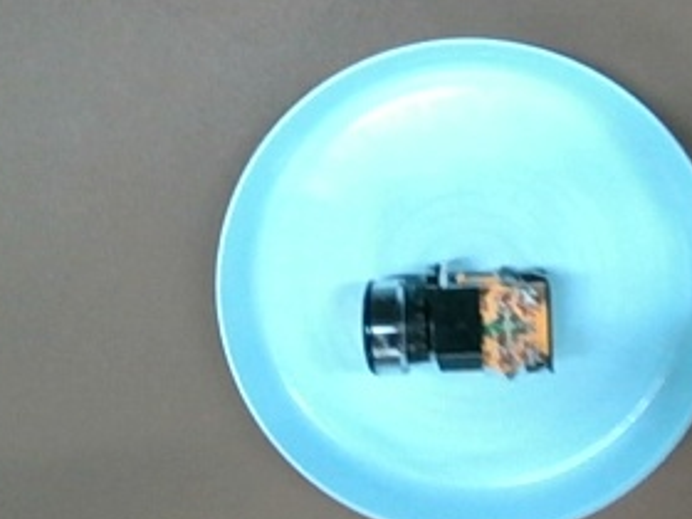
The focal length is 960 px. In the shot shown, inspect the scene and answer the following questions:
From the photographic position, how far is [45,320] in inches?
15.76

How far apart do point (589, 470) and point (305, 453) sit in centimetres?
10.8

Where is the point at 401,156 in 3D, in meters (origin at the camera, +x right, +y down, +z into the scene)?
(0.021, -0.038, 0.355)

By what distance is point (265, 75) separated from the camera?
1.196 feet

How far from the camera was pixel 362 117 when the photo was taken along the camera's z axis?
354mm

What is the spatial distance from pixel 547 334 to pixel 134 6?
0.195 m

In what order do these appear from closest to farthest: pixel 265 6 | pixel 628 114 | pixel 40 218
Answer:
1. pixel 628 114
2. pixel 265 6
3. pixel 40 218

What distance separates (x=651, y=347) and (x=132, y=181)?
20.7 centimetres

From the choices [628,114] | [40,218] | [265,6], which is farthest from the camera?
[40,218]

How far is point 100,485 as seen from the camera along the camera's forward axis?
1.342 feet

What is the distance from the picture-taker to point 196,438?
397 millimetres

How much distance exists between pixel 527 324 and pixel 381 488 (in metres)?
0.093

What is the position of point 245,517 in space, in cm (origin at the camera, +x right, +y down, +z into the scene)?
(-4.0, 10.5, 39.9)

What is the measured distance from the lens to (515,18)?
1.124ft

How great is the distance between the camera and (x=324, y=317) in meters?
0.371

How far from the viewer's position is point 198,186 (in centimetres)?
37.8

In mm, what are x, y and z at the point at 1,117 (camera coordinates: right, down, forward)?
(-130, -54, 388)

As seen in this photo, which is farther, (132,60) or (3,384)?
(3,384)

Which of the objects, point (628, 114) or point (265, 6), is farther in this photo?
point (265, 6)

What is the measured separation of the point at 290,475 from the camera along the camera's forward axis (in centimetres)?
39.2

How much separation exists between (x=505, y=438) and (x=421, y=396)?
0.036 metres

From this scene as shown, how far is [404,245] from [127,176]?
0.362 feet
